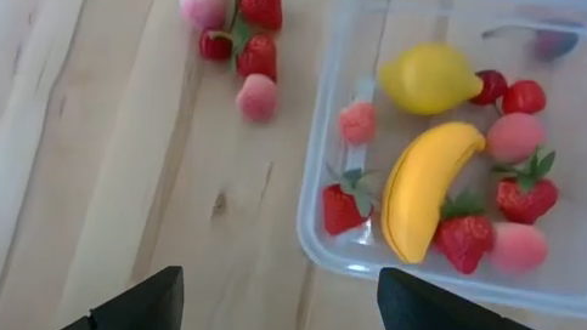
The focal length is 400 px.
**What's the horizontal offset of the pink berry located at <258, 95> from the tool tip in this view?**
0.003 m left

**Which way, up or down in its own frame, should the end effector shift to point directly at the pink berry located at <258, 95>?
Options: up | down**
up

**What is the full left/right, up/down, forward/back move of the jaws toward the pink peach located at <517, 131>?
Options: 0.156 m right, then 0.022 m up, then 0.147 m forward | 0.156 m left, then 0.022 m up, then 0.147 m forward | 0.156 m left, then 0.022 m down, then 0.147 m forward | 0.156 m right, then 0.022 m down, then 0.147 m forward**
0.156 m right, then 0.022 m up, then 0.147 m forward

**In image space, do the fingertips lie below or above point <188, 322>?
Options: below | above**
above

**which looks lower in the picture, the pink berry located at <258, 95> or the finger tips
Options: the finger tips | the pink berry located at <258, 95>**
the finger tips

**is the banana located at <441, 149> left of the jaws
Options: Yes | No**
No

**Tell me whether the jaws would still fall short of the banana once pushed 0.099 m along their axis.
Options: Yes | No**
Yes

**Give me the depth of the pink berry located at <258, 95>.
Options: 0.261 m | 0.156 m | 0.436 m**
0.261 m

